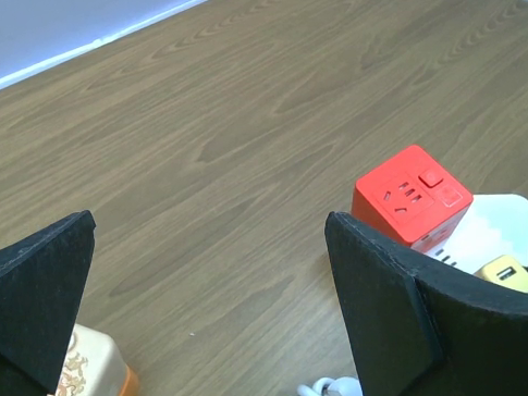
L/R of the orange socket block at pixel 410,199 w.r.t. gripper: right
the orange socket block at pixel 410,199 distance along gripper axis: 90 mm
